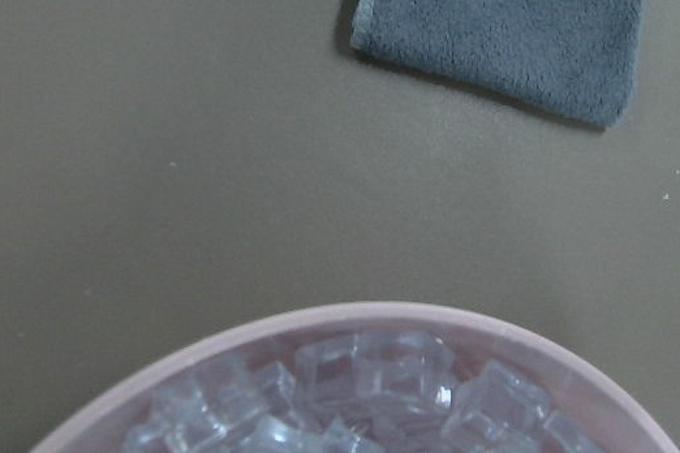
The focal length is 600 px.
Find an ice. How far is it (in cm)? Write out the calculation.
Pixel: (499, 410)
Edge pixels: (456, 395), (542, 438)
Size in pixels = sqrt((542 - 456)**2 + (438 - 395)**2) = 96 px
Real size ~ 2.7 cm
Depth = focal length * real size / size in pixels = 600 * 2.7 / 96 = 16.9 cm
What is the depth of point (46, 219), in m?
0.213
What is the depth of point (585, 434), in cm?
17.0
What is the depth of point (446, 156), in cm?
25.1
